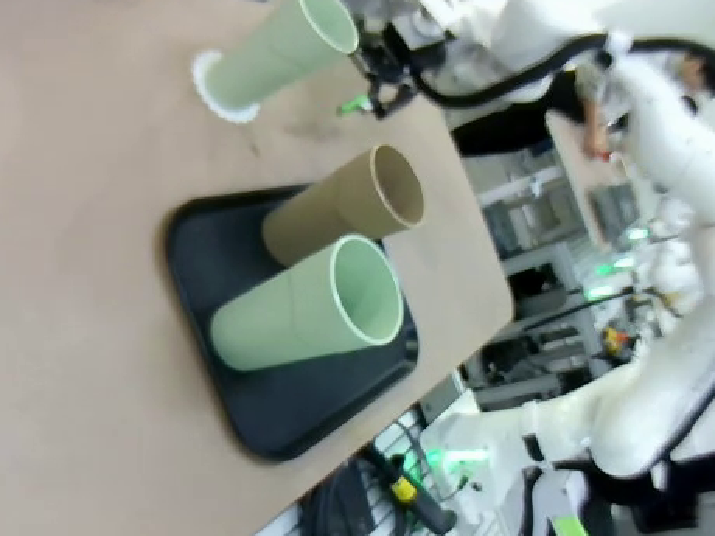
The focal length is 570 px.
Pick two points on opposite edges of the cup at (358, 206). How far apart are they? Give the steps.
Actual size ≈ 16.9 cm
Edge pixels: (272, 254), (415, 175)
Apparent size = √((415 - 272)² + (254 - 175)²) = 163 px
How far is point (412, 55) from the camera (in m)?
0.628
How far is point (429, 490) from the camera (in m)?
0.958
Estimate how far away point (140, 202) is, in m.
0.471
